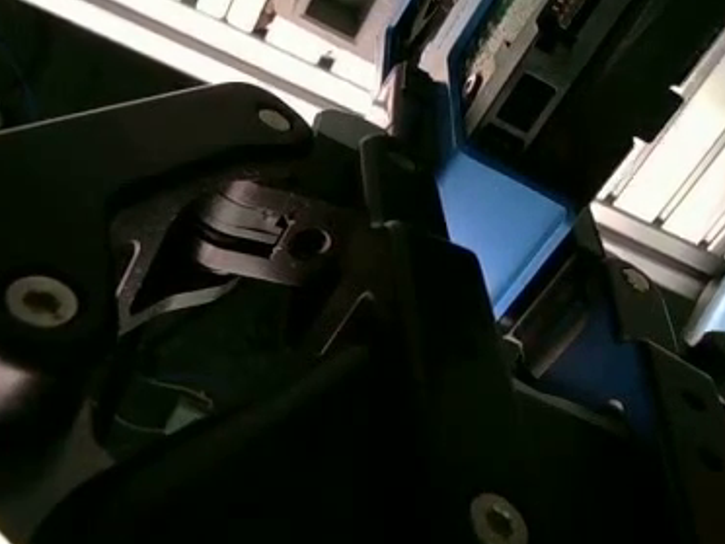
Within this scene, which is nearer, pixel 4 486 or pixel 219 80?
pixel 4 486

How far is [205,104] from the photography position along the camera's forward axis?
10.4 centimetres

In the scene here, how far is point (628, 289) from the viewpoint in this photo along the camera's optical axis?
12.1 cm

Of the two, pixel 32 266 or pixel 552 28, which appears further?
pixel 552 28

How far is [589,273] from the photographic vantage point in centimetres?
12.6

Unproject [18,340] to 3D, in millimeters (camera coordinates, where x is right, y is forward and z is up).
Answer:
(-29, 67, -6)

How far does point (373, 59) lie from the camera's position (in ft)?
1.375

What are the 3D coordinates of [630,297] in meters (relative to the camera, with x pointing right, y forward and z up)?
(0.042, 0.120, -0.004)

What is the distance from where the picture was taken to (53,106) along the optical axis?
1328 mm

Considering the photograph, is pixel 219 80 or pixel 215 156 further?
pixel 219 80

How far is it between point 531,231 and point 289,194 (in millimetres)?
44

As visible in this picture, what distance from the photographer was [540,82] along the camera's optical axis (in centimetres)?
12.0

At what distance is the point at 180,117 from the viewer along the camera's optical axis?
0.328 ft

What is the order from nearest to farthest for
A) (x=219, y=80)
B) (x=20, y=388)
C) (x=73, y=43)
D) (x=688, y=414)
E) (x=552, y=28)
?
(x=20, y=388) < (x=688, y=414) < (x=552, y=28) < (x=219, y=80) < (x=73, y=43)

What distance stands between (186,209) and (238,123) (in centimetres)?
1.3

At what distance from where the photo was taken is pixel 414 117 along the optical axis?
0.453 ft

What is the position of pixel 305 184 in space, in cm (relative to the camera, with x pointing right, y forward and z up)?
(-0.8, 11.1, 1.3)

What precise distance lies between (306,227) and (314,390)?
35 millimetres

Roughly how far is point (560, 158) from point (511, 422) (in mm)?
60

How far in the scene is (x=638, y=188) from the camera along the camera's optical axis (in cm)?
47.6

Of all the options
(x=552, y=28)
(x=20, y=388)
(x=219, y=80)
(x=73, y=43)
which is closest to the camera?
(x=20, y=388)

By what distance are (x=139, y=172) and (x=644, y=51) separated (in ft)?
0.248

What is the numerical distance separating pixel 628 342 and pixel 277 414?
0.055 meters
